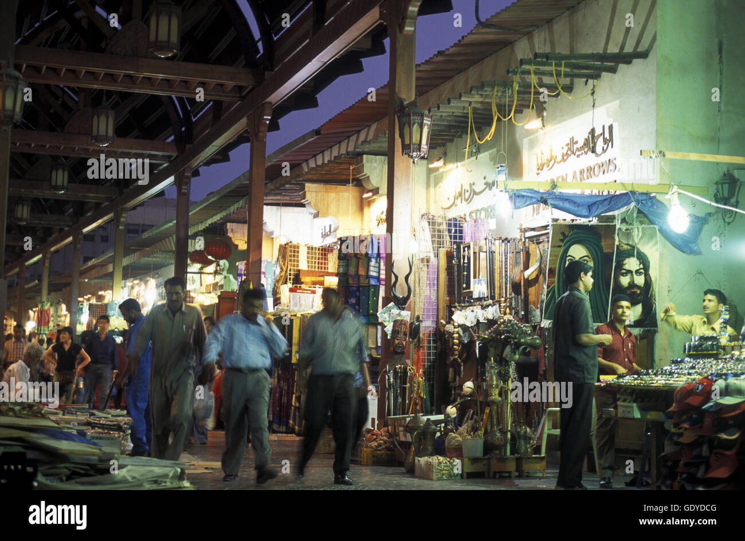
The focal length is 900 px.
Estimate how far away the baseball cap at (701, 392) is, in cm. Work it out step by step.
Endpoints: (710, 377), (694, 406)
Actual span ≈ 23.8 cm
Span in pixels = √((710 - 694)² + (406 - 377)²) = 33 px
Distance = focal length · actual span / span in pixels = 900 · 23.8 / 33 = 649.1 cm
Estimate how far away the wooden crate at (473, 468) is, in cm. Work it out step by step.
Endpoints: (461, 468), (489, 468)
Actual span ≈ 26.6 cm
Span in pixels = 489 - 461 = 28 px
Distance = focal length · actual span / span in pixels = 900 · 26.6 / 28 = 855.0 cm
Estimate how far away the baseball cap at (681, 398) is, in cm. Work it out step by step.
Endpoints: (694, 382), (667, 412)
Actual span ≈ 29.4 cm
Span in pixels = √((694 - 667)² + (412 - 382)²) = 40 px
Distance = focal length · actual span / span in pixels = 900 · 29.4 / 40 = 661.5 cm
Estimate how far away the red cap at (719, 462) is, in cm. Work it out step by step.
Endpoints: (708, 464), (737, 464)
Actual span ≈ 19.7 cm
Span in pixels = 737 - 708 = 29 px
Distance = focal length · actual span / span in pixels = 900 · 19.7 / 29 = 611.4 cm
